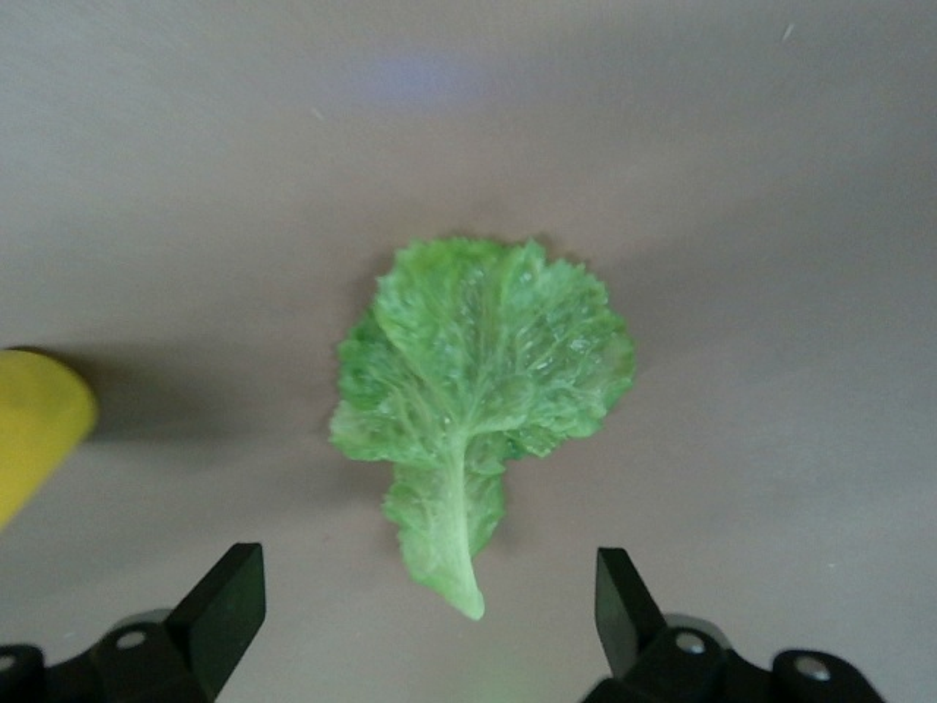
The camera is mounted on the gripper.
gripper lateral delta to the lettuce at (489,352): 2 cm right
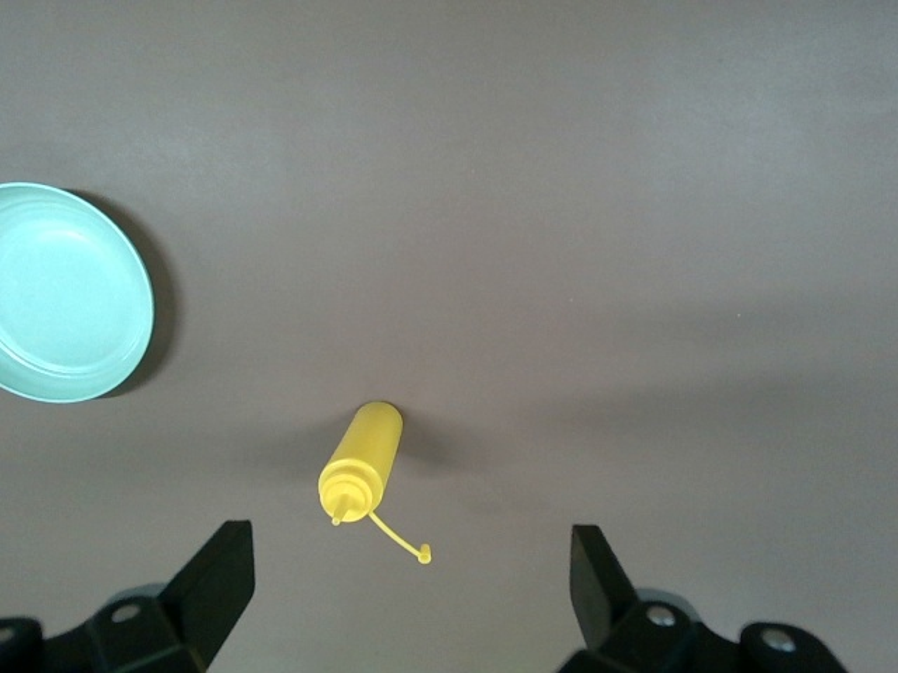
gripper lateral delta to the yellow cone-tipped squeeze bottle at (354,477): 6 cm left
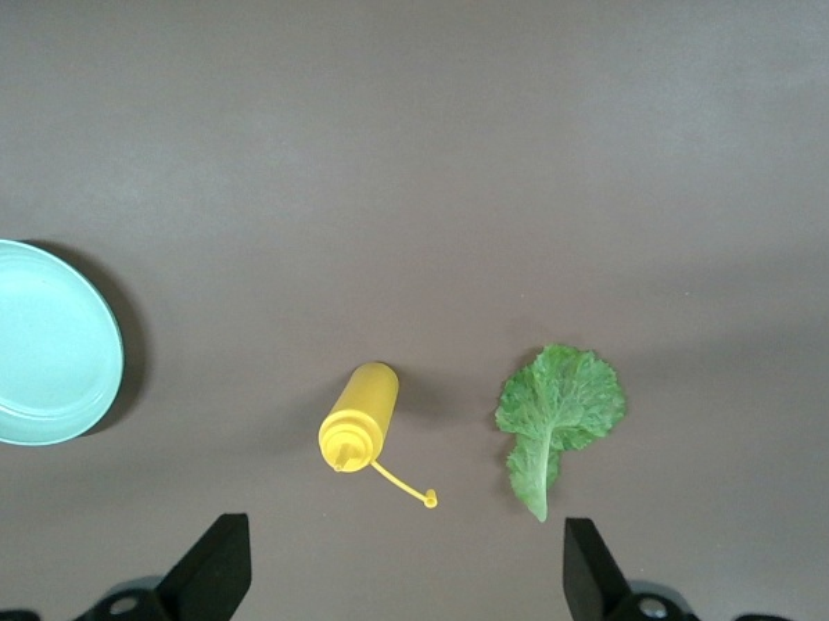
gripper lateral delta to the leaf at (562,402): 12 cm right
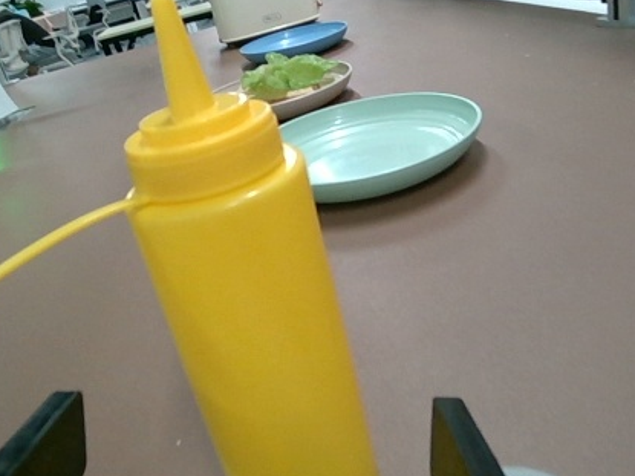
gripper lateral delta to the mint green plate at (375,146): 8 cm right
